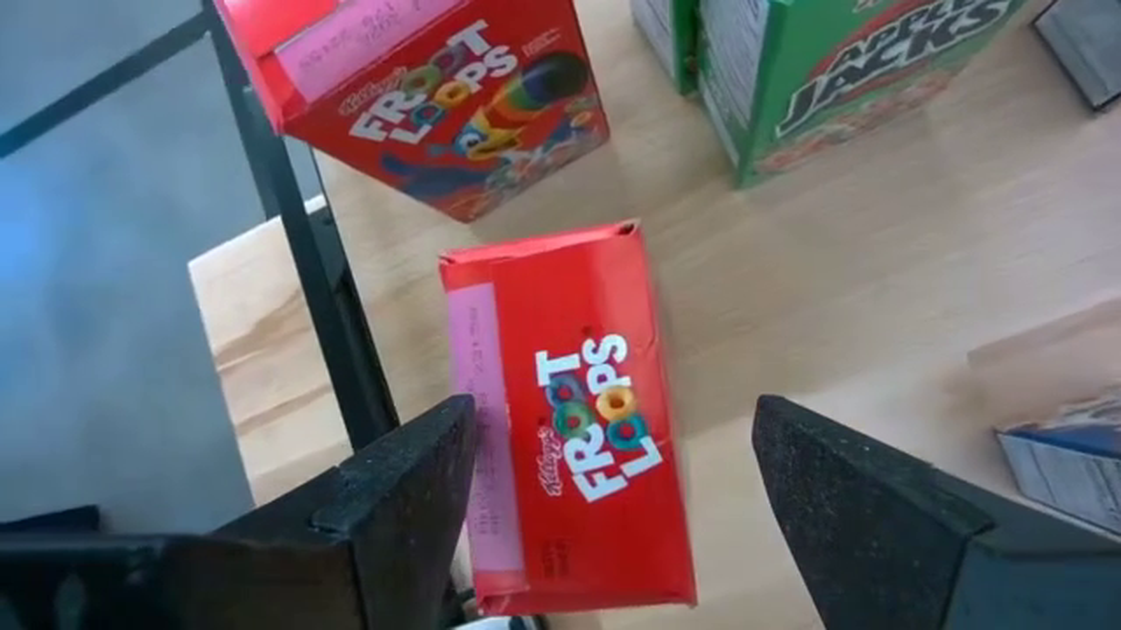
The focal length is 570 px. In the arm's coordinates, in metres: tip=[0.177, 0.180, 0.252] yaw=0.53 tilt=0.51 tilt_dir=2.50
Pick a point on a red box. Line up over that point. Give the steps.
Red box: at (570, 412)
Where the gripper would land: (617, 419)
Offset right in the picture ≈ -0.009 m
Offset up in the picture ≈ 0.002 m
Picture right, in the arm's axes = (cos(yaw), sin(yaw)) = (cos(0.53), sin(0.53)) = (0.863, 0.506)
Picture up, in the arm's axes = (-sin(yaw), cos(yaw)) = (-0.506, 0.863)
Move = offset right * picture right + offset up * picture up = -0.009 * (0.863, 0.506) + 0.002 * (-0.506, 0.863) = (-0.009, -0.003) m
Target = tip + move = (0.177, 0.180) + (-0.009, -0.003) = (0.168, 0.177) m
Length of the move = sqrt((-0.009)^2 + (-0.003)^2) = 0.009 m
Lined up to begin with (within 0.02 m)? 0.009 < 0.02, so yes
